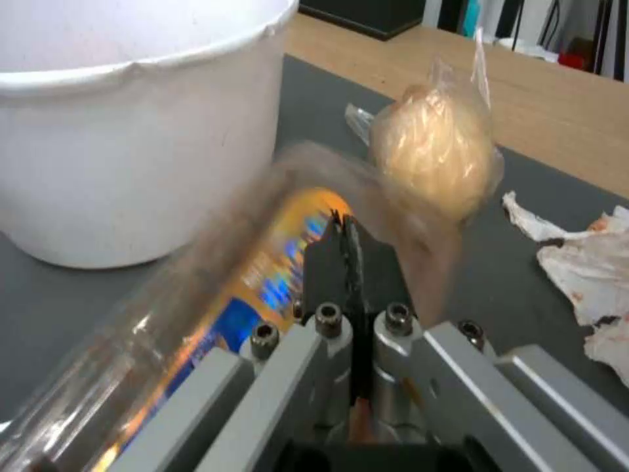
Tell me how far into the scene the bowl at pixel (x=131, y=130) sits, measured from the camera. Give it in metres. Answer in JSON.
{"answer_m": 0.136}
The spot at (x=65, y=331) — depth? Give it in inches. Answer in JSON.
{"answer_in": 6.6}
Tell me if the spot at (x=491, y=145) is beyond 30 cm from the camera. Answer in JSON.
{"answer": false}
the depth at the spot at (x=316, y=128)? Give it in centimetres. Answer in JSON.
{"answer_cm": 29.9}
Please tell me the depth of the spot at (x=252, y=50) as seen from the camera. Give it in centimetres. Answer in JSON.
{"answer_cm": 15.4}
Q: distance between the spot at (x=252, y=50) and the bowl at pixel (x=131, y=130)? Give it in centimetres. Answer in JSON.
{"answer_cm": 6.2}
